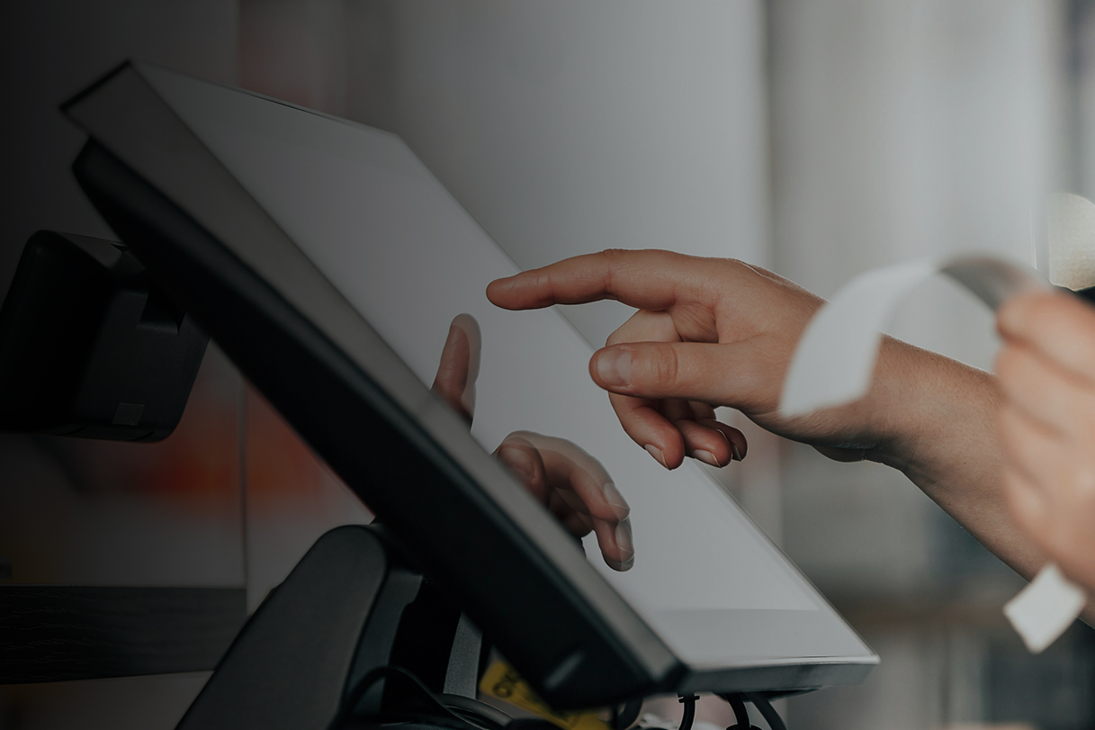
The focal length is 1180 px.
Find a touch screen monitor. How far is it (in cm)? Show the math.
Pixel: (368, 368)
Opposite edges: (106, 77), (818, 686)
Size in pixels = √((818 - 106)² + (686 - 77)²) = 937 px
Real size ≈ 30.8 cm
Depth = focal length × real size / size in pixels = 1180 × 30.8 / 937 = 38.8 cm
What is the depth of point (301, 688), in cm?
39.9
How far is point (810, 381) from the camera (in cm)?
31.0
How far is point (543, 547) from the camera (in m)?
0.37
